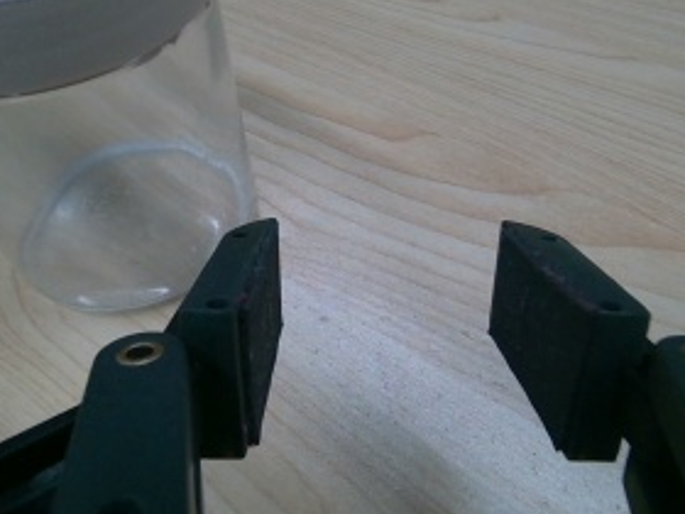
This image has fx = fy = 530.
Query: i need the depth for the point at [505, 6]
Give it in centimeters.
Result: Approximately 26.1 centimeters.
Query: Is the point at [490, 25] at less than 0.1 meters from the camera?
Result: No.
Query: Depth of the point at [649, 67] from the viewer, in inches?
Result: Approximately 8.9 inches.
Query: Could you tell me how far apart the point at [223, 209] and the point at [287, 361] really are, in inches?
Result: Approximately 1.9 inches.
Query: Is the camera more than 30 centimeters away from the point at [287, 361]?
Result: No.
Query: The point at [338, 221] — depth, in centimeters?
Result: Approximately 17.5 centimeters.
